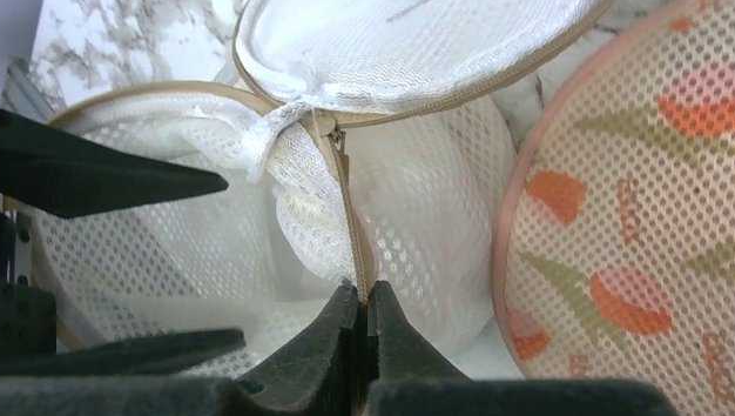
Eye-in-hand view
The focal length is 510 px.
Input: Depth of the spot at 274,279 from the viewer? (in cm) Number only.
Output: 23.0
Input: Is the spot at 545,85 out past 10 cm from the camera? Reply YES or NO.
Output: YES.
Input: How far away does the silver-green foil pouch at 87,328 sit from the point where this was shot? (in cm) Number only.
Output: Not in frame.
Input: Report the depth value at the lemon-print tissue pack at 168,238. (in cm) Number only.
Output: No lemon-print tissue pack in this image.
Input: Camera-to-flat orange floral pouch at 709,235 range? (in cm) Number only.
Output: 14.7
